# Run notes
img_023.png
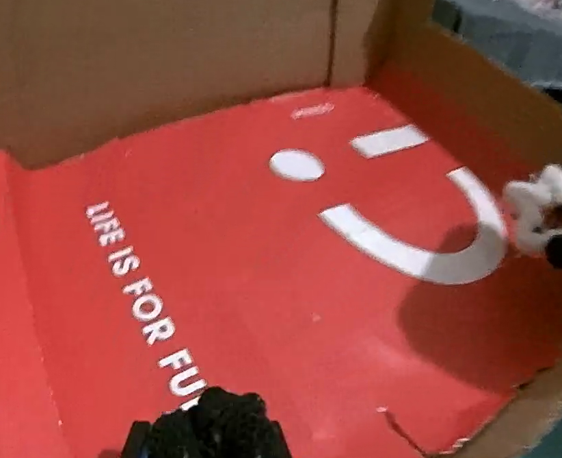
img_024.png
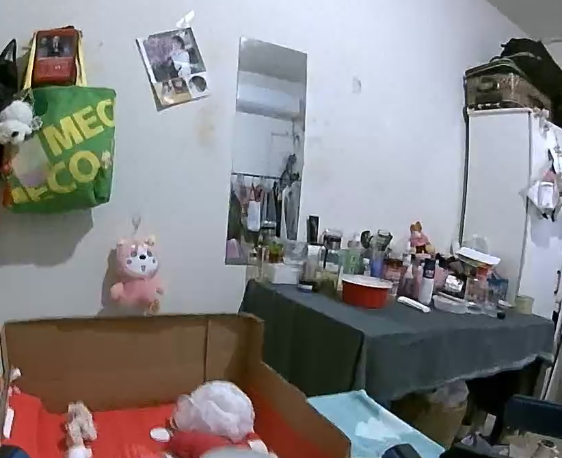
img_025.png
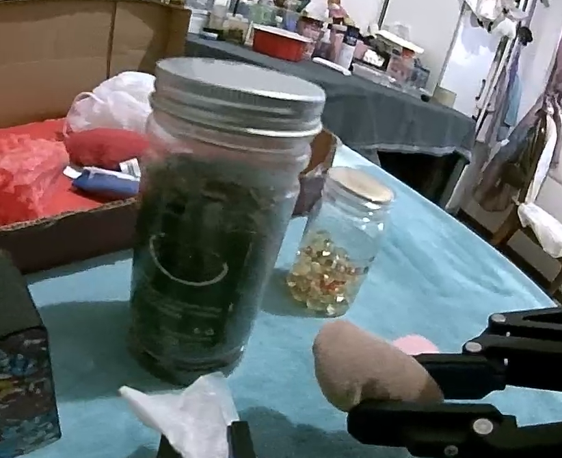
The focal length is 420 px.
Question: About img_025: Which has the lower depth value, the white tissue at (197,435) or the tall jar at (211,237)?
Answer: white tissue

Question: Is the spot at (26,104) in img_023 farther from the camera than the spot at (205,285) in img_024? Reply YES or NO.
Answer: NO

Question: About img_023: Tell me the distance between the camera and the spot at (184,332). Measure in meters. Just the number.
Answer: 0.167

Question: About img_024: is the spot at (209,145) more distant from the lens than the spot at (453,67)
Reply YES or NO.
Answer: NO

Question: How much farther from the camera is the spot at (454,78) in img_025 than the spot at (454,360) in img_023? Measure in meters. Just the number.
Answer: 1.612

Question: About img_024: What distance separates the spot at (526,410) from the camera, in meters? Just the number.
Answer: 0.189

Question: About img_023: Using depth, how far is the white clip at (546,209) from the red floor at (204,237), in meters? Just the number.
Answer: 0.182

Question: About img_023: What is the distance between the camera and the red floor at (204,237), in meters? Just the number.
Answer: 0.206

